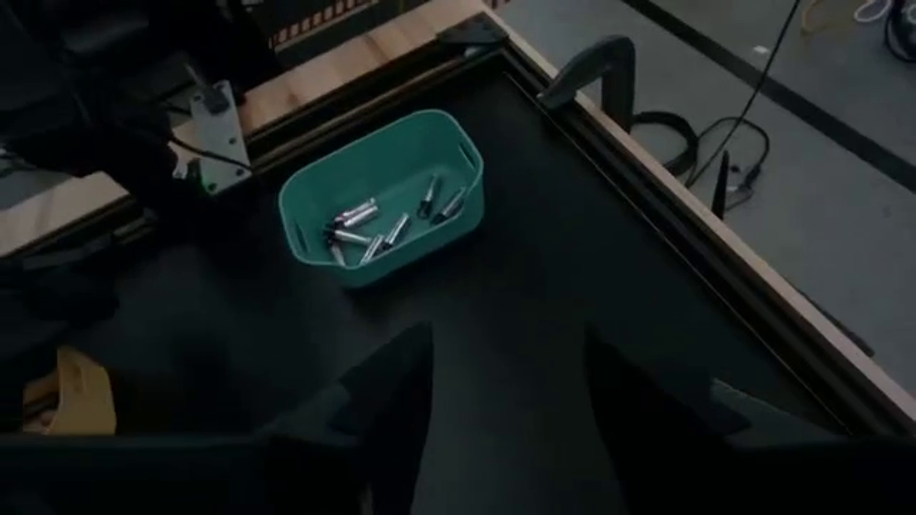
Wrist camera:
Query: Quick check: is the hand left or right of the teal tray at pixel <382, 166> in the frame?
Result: right
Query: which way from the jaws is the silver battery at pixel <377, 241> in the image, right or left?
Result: left
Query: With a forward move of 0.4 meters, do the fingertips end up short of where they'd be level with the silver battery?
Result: no
